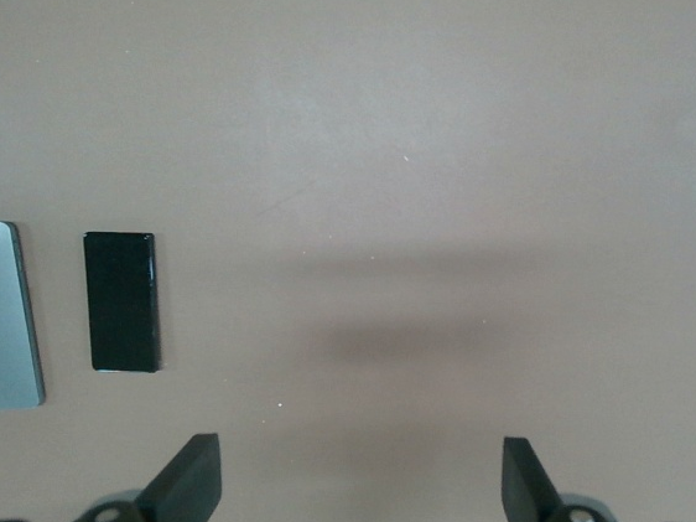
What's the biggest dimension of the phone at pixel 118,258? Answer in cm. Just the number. 15.6
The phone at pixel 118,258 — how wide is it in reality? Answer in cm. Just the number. 7.7
